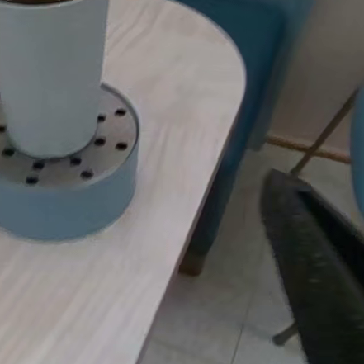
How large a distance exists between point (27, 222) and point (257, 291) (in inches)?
38.94

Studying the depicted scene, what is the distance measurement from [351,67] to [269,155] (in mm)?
315

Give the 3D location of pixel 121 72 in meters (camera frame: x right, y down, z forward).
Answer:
(-0.057, -0.101, 0.499)

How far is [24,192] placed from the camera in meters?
0.320

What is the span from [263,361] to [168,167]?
0.847m

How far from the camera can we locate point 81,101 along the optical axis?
12.58 inches

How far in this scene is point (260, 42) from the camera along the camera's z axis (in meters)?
1.189

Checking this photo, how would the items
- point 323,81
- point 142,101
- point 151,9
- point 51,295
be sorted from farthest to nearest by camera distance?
point 323,81 > point 151,9 > point 142,101 > point 51,295

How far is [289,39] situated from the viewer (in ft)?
4.493

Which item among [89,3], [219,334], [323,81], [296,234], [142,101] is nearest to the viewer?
[296,234]

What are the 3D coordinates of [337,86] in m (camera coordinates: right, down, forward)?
(0.364, -0.233, 1.437)

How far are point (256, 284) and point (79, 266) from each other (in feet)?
3.216

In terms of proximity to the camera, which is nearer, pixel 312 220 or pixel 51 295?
pixel 312 220

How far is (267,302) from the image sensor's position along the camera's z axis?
4.109ft

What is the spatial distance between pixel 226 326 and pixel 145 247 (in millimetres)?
882

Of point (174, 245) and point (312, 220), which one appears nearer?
point (312, 220)

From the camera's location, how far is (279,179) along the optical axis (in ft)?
0.424

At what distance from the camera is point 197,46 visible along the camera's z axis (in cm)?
53.8

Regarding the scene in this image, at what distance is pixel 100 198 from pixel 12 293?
0.269 ft

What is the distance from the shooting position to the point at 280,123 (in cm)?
155.4

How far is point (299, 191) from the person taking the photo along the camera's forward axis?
124 millimetres

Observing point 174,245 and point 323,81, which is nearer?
point 174,245

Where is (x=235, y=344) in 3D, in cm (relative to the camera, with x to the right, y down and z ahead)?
(10.6, 34.2, 116.8)
